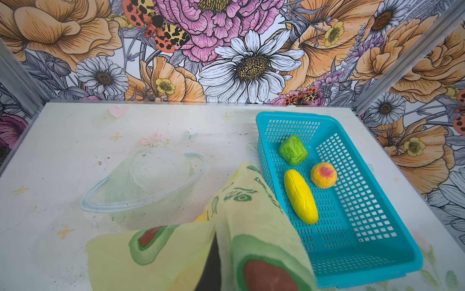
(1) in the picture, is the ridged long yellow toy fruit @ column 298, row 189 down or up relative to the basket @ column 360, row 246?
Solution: up
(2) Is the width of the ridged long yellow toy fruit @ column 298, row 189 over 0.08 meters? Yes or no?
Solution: no
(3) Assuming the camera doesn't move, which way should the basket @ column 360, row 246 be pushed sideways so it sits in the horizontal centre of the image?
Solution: left
